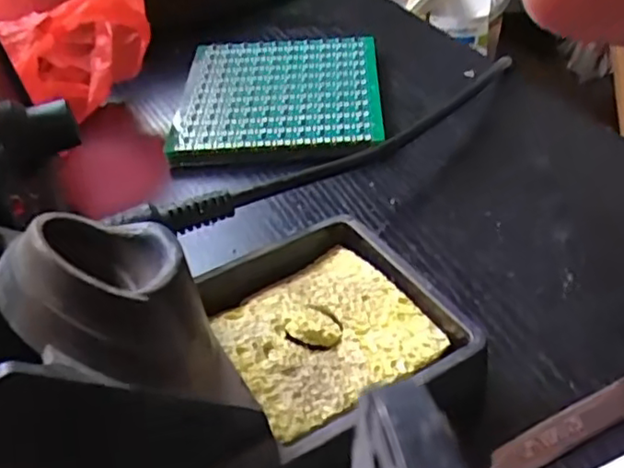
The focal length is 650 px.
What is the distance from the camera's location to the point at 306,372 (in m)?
0.175

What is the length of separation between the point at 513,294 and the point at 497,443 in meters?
0.059

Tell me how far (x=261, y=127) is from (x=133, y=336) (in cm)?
18.0

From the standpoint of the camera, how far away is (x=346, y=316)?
7.43 inches

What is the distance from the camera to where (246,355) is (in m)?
0.180

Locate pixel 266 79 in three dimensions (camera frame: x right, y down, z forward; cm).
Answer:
(-2.3, -7.7, 32.5)

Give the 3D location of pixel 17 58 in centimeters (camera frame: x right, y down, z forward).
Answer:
(-12.2, -7.2, 26.9)

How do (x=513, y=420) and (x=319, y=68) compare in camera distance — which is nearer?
(x=513, y=420)

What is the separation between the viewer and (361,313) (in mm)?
188

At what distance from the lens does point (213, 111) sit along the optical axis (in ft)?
1.000

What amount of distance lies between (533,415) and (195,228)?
0.367ft

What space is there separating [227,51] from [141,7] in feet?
0.170

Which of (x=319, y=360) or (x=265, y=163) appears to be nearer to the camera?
(x=319, y=360)

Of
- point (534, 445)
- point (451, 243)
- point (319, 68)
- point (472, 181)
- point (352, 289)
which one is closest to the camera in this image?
point (534, 445)

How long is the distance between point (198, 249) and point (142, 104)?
145 millimetres

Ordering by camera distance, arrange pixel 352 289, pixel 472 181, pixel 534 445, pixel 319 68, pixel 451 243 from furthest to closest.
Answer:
pixel 319 68 > pixel 472 181 > pixel 451 243 > pixel 352 289 > pixel 534 445

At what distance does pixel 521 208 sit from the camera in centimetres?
24.6

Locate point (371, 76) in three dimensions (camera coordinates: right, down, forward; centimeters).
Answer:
(2.9, -7.6, 31.5)

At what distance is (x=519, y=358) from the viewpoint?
0.195 metres

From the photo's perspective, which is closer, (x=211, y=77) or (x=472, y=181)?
(x=472, y=181)

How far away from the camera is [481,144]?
0.914 ft

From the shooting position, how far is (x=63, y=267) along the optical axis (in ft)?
0.391

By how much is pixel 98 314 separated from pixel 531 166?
0.198 meters
